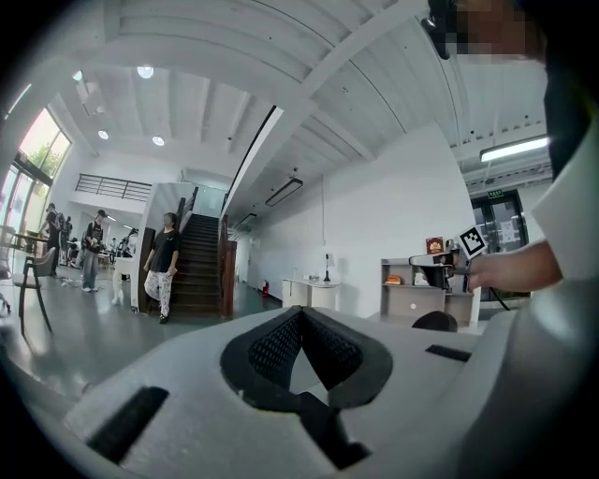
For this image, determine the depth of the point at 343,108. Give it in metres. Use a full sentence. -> From the viewpoint of this photo, the point at 343,108 is 1.231 m away.
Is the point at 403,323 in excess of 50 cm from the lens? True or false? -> true
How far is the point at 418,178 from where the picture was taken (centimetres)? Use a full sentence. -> In this image, the depth of the point at 418,178 is roughly 124.8 cm.
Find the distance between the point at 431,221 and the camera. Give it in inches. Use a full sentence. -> The point at 431,221 lies at roughly 44.3 in from the camera.
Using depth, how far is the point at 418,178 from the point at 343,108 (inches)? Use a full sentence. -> The actual distance between the point at 418,178 and the point at 343,108 is close to 45.8 in.
